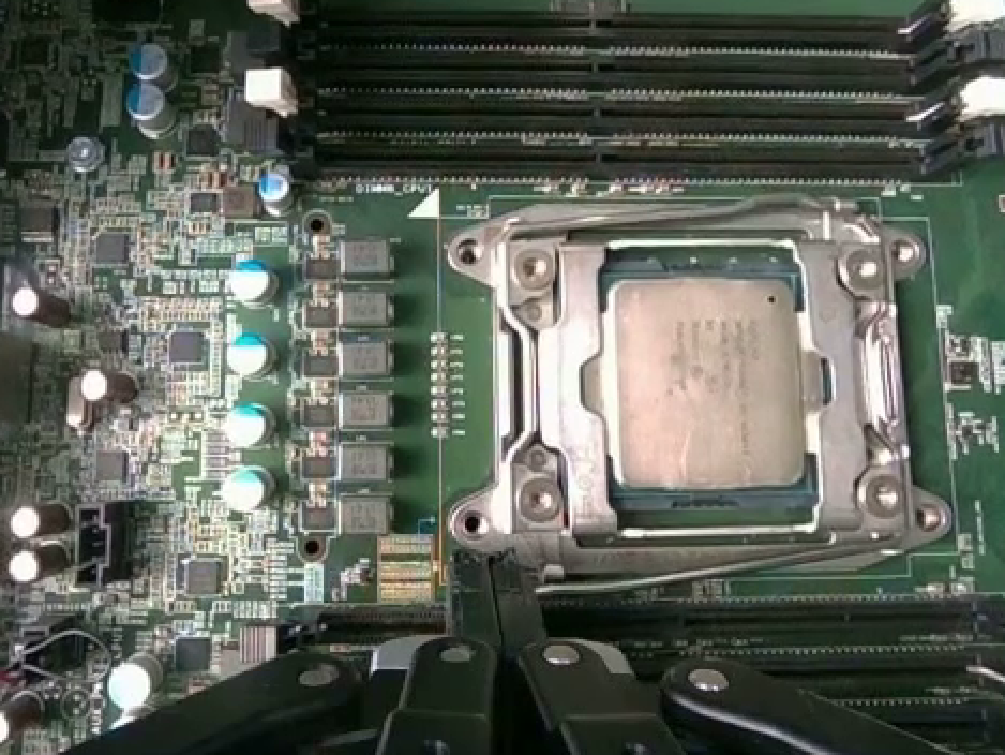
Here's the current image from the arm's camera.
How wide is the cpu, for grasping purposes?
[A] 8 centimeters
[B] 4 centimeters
B
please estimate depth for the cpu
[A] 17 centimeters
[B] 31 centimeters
A
